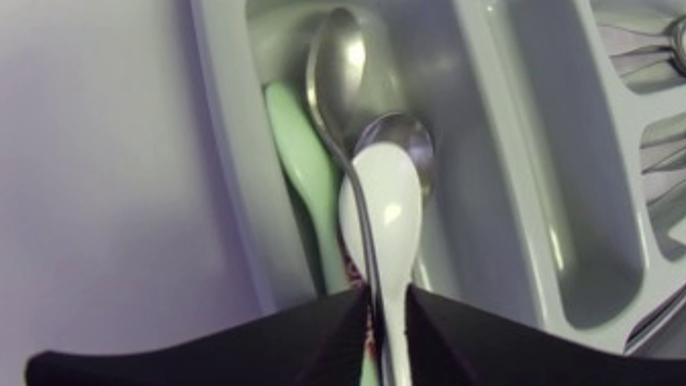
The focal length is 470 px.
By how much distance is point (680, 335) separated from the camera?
181 millimetres

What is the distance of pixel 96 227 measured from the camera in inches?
4.58

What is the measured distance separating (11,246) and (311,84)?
0.098m

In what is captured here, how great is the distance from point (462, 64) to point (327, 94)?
3.8 centimetres

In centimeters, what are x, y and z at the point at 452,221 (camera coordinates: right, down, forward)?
(3.2, 0.9, 13.6)

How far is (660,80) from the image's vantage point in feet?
0.726

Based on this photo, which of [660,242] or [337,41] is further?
[660,242]

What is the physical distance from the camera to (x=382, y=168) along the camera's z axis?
12.6 cm

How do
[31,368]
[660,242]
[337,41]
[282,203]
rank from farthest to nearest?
1. [660,242]
2. [337,41]
3. [282,203]
4. [31,368]

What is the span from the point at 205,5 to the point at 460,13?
6.8 centimetres

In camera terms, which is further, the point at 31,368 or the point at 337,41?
the point at 337,41

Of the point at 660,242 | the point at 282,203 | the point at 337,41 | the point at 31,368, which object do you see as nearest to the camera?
the point at 31,368

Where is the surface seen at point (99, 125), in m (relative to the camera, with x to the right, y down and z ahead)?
(-0.070, -0.018, 0.119)

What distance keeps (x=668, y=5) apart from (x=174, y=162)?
0.282 meters

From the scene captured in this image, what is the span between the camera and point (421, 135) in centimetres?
13.2

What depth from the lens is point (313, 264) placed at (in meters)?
0.127

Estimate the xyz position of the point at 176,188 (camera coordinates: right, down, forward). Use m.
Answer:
(-0.047, -0.001, 0.126)

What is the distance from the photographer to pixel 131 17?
12.4 cm

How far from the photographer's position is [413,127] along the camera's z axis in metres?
0.132

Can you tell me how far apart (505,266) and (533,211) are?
17 millimetres

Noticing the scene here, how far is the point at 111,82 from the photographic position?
121 mm

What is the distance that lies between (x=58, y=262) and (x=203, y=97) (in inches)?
2.53

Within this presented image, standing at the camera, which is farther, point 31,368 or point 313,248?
point 313,248
